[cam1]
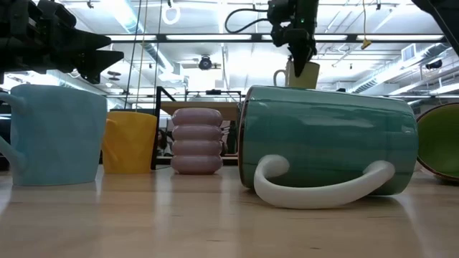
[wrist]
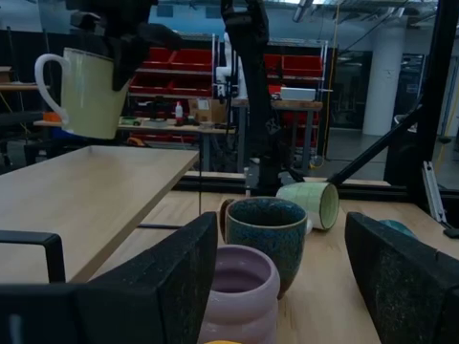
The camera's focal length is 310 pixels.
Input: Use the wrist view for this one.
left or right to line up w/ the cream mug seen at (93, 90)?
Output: Looks like left.
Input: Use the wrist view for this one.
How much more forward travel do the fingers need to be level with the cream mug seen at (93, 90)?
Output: 366 mm along the approach axis.
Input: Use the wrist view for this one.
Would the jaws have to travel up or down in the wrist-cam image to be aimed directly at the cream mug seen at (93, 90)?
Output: Up, in the image.
